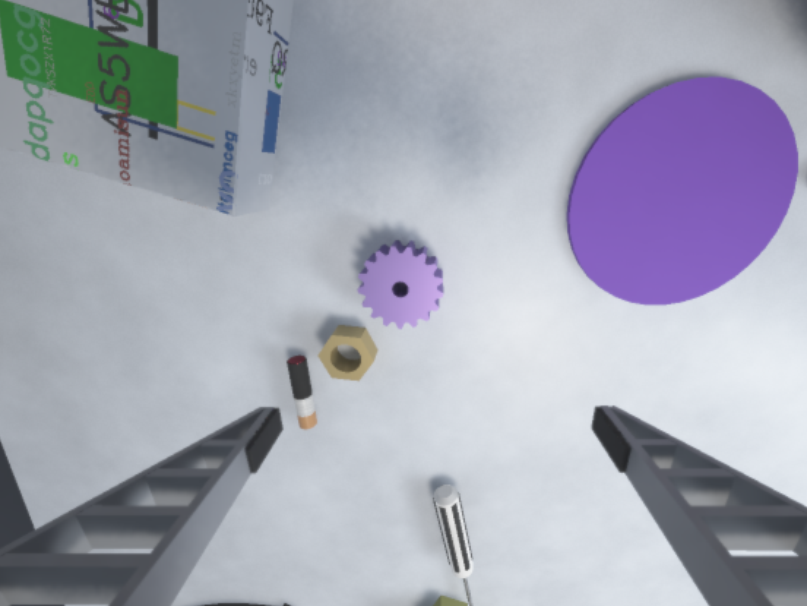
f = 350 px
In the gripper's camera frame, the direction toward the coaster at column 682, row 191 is up.
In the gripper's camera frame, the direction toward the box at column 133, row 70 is up.
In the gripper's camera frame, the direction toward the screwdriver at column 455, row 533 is down.
